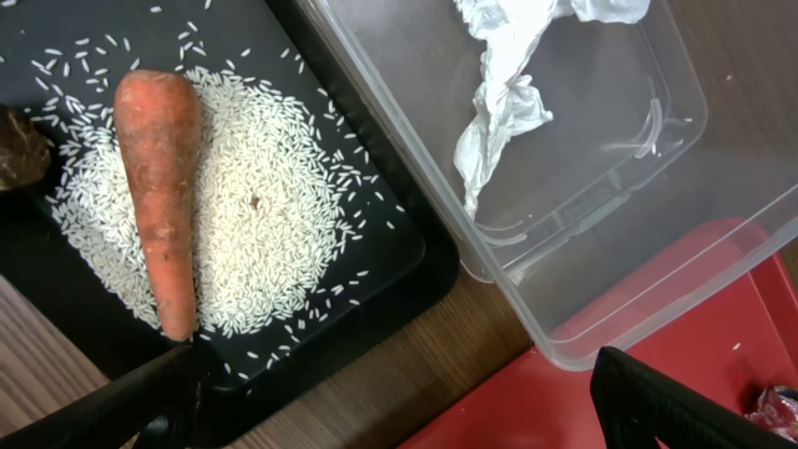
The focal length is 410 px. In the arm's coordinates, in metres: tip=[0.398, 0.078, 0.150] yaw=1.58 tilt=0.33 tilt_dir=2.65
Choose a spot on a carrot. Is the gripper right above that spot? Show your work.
Carrot: at (156, 101)
Where the gripper would land: (357, 236)
Offset right in the picture ≈ -0.093 m
Offset up in the picture ≈ 0.073 m
Picture right, in the arm's axes = (cos(yaw), sin(yaw)) = (cos(1.58), sin(1.58)) = (-0.009, 1.000)
Picture up, in the arm's axes = (-sin(yaw), cos(yaw)) = (-1.000, -0.009)
Move = offset right × picture right + offset up × picture up = -0.093 × (-0.009, 1.000) + 0.073 × (-1.000, -0.009) = (-0.072, -0.094) m
New position = tip + move = (0.398, 0.078) + (-0.072, -0.094) = (0.326, -0.016) m
Distance to move = √((-0.072)² + (-0.094)²) = 0.118 m
Lined up (within 0.02 m)? 0.118 ≥ 0.02, so no
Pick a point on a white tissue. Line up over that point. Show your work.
White tissue: at (508, 23)
Where the gripper would land: (357, 236)
Offset right in the picture ≈ 0.075 m
Offset up in the picture ≈ 0.116 m
Picture right, in the arm's axes = (cos(yaw), sin(yaw)) = (cos(1.58), sin(1.58)) = (-0.009, 1.000)
Picture up, in the arm's axes = (-sin(yaw), cos(yaw)) = (-1.000, -0.009)
Move = offset right × picture right + offset up × picture up = 0.075 × (-0.009, 1.000) + 0.116 × (-1.000, -0.009) = (-0.117, 0.074) m
New position = tip + move = (0.398, 0.078) + (-0.117, 0.074) = (0.281, 0.152) m
Distance to move = √((-0.117)² + 0.074²) = 0.138 m
Already lined up (within 0.02 m)? 0.138 ≥ 0.02, so no
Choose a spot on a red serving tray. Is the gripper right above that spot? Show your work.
Red serving tray: at (725, 349)
Where the gripper would land: (357, 236)
Offset right in the picture ≈ 0.282 m
Offset up in the picture ≈ -0.096 m
Picture right, in the arm's axes = (cos(yaw), sin(yaw)) = (cos(1.58), sin(1.58)) = (-0.009, 1.000)
Picture up, in the arm's axes = (-sin(yaw), cos(yaw)) = (-1.000, -0.009)
Move = offset right × picture right + offset up × picture up = 0.282 × (-0.009, 1.000) + (-0.096) × (-1.000, -0.009) = (0.093, 0.283) m
New position = tip + move = (0.398, 0.078) + (0.093, 0.283) = (0.491, 0.361) m
Distance to move = √(0.093² + 0.283²) = 0.298 m
Lined up (within 0.02 m)? 0.298 ≥ 0.02, so no
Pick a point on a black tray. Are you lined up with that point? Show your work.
Black tray: at (43, 266)
Where the gripper would land: (357, 236)
Offset right in the picture ≈ -0.169 m
Offset up in the picture ≈ -0.010 m
Picture right, in the arm's axes = (cos(yaw), sin(yaw)) = (cos(1.58), sin(1.58)) = (-0.009, 1.000)
Picture up, in the arm's axes = (-sin(yaw), cos(yaw)) = (-1.000, -0.009)
Move = offset right × picture right + offset up × picture up = -0.169 × (-0.009, 1.000) + (-0.010) × (-1.000, -0.009) = (0.012, -0.169) m
New position = tip + move = (0.398, 0.078) + (0.012, -0.169) = (0.410, -0.091) m
Distance to move = √(0.012² + (-0.169)²) = 0.169 m
Lined up (within 0.02 m)? 0.169 ≥ 0.02, so no
